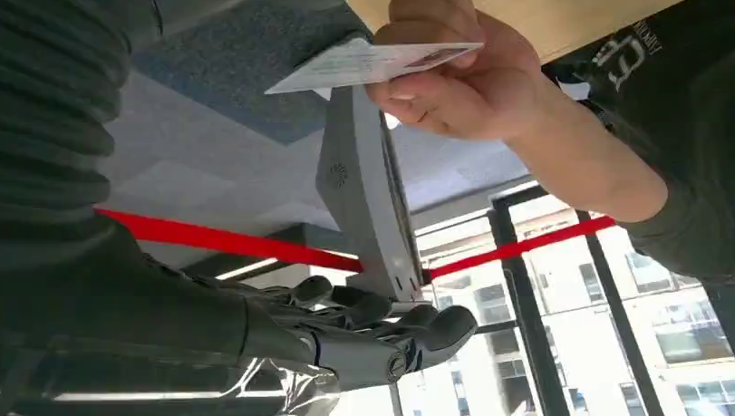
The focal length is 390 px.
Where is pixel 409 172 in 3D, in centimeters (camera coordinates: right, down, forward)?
(29.1, -24.6, 273.8)

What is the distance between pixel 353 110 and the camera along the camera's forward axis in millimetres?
1408

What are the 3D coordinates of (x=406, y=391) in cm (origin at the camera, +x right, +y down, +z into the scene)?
(33.2, 155.9, 330.4)

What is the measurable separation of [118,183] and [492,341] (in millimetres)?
2862

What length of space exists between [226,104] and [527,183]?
8.096ft

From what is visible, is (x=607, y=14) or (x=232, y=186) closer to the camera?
(x=607, y=14)

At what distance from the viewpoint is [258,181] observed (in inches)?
97.58

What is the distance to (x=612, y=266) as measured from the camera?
2.90 meters

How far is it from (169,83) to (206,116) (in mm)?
246

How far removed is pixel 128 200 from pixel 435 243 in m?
2.43

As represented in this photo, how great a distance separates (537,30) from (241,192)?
231.7 centimetres

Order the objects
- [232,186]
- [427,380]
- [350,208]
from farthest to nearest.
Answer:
[427,380] > [232,186] > [350,208]

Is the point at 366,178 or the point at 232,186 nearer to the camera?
the point at 366,178

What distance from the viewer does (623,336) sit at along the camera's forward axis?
2.73 m

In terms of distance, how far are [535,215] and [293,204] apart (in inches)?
80.21

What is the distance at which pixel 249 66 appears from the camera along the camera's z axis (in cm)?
152.4

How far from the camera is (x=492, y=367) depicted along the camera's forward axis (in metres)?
3.10

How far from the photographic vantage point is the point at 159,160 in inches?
81.49

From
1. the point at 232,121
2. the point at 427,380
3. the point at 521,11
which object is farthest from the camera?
the point at 427,380

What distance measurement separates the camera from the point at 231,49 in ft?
4.68

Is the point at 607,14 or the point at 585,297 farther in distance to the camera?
the point at 585,297

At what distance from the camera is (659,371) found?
2.61m

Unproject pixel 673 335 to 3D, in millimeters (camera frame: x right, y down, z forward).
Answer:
(2110, 881, 2628)
